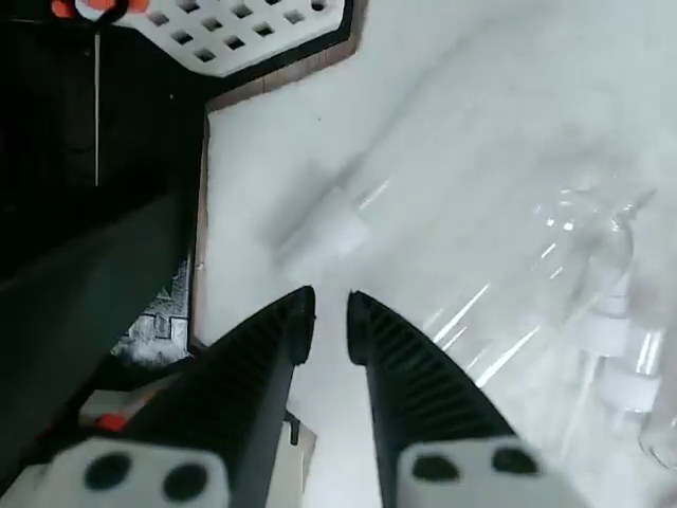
How far is point [166, 69] from me, looking through this camera?
Answer:
about 7.3 inches
Taking depth into account, what's the distance between point [185, 428] and point [385, 142]?
Answer:
about 5.7 inches
What is the depth value of point [327, 360]?
Answer:
about 8.5 inches
So is point [254, 298] further from the camera than 14 inches, would you say? Reply YES or NO.
Answer:
NO
What's the depth of point [274, 167] in this frame?
Answer:
about 7.8 inches
Compute the norm of the vector from point [166, 69] to point [306, 400].
Answer:
about 6.0 inches
How far into the scene is point [306, 400], counting from the camera?
Answer:
about 8.6 inches
Would point [185, 428] be more than 6.2 inches from the camera in this shot? Reply YES or NO.
Answer:
NO
